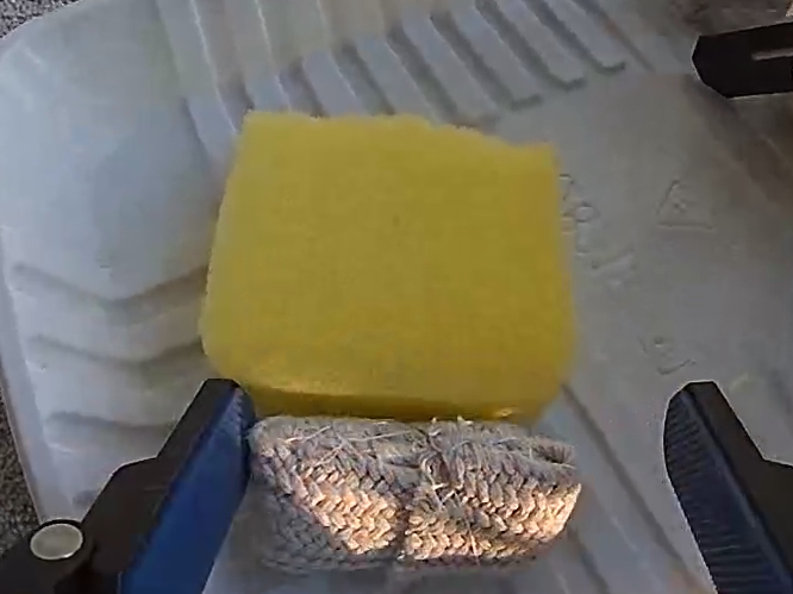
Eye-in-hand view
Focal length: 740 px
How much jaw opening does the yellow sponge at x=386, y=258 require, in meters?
0.065
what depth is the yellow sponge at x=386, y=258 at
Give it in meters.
0.129
